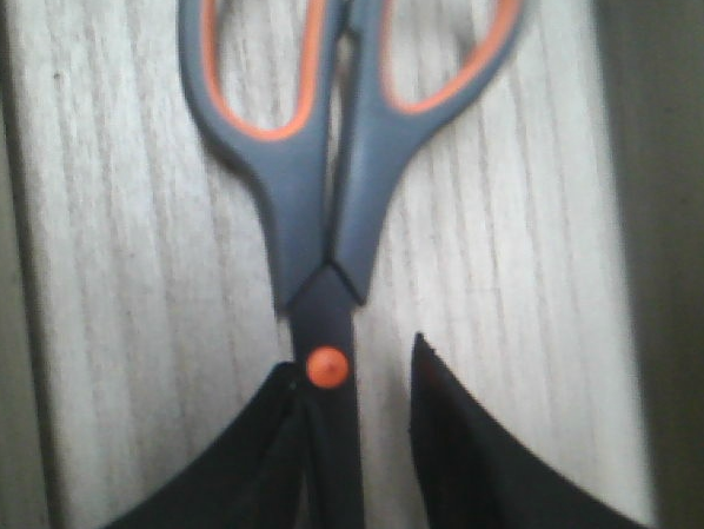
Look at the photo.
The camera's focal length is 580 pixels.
distance the scissors at (296, 193) to the surface at (337, 53) ... 4 centimetres
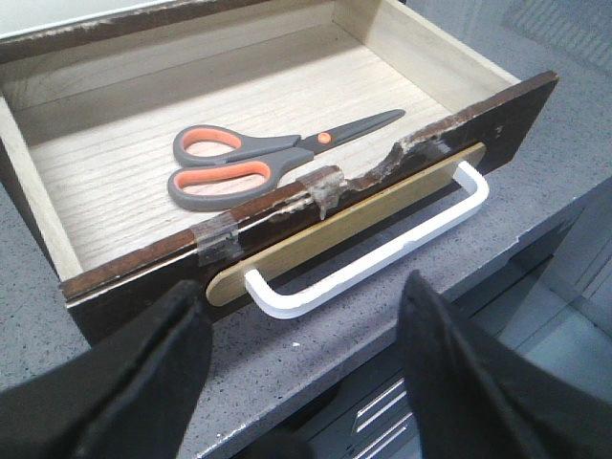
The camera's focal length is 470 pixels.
distance the scissors at (272, 163) to the open drawer at (115, 297) ... 16 centimetres
